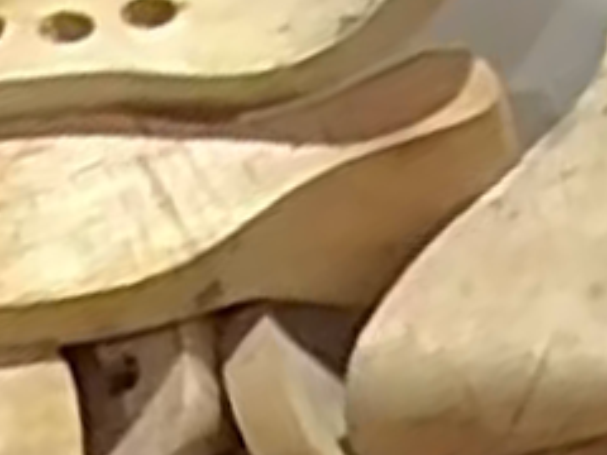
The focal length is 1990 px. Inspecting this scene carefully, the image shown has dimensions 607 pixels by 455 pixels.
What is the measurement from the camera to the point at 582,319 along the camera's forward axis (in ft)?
2.048

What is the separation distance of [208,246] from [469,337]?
8.6cm

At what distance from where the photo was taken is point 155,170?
633 millimetres

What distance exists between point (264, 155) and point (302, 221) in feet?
0.084

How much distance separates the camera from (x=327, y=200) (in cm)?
63.8

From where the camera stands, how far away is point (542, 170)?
0.672 m

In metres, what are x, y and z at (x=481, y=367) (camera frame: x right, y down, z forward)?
(0.055, 0.043, 0.621)

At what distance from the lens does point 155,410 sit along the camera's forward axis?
0.617 m

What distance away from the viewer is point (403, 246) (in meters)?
0.657

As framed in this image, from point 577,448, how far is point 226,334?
117 mm

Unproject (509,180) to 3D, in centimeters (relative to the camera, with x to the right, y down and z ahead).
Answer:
(6.8, -1.6, 67.1)

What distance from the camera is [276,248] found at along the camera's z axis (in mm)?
629

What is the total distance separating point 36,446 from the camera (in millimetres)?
576

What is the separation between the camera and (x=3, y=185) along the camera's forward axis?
629mm

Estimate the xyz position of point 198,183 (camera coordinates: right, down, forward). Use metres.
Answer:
(-0.033, -0.014, 0.631)

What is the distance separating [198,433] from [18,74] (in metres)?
0.130
